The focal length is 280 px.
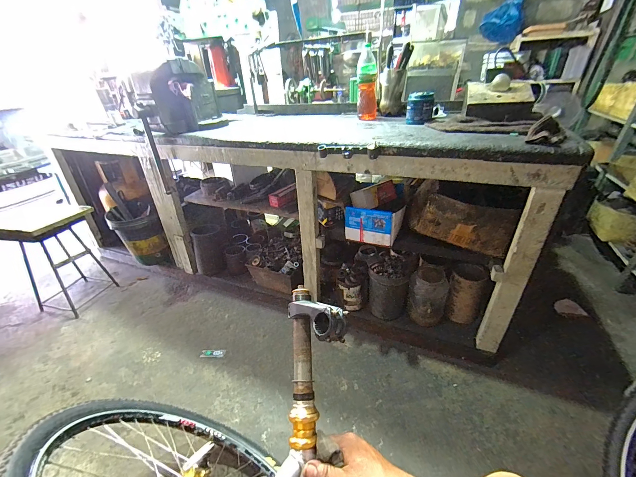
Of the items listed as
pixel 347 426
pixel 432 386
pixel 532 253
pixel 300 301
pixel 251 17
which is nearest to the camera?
pixel 300 301

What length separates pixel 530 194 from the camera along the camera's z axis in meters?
0.77

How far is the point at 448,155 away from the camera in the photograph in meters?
0.78

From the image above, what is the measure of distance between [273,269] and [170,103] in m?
0.81

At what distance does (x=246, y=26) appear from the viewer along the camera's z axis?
5.005ft

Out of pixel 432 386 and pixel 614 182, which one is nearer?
pixel 432 386

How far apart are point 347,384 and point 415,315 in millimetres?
393

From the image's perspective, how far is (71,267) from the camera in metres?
1.68

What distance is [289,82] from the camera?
5.587ft

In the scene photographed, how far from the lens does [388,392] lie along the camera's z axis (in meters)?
1.02

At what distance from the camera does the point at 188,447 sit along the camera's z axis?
757 millimetres

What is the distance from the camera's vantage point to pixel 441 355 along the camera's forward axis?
3.707 feet

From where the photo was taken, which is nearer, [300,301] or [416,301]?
[300,301]

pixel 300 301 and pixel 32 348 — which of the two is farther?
pixel 32 348

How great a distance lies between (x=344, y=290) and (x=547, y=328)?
98.8cm

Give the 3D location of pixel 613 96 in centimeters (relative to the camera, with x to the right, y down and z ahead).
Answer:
(187.2, -90.2, 175.1)

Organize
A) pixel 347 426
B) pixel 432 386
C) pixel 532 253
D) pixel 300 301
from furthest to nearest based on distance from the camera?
1. pixel 432 386
2. pixel 347 426
3. pixel 532 253
4. pixel 300 301

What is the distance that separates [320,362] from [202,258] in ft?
2.73

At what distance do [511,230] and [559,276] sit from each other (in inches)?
36.15

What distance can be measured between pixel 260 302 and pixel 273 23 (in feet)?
5.53

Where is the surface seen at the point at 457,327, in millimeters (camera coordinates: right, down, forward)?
(568, 366, 1128)

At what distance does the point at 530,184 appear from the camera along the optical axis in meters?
0.75

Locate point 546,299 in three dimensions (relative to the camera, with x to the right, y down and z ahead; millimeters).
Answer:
(1133, 303, 1368)
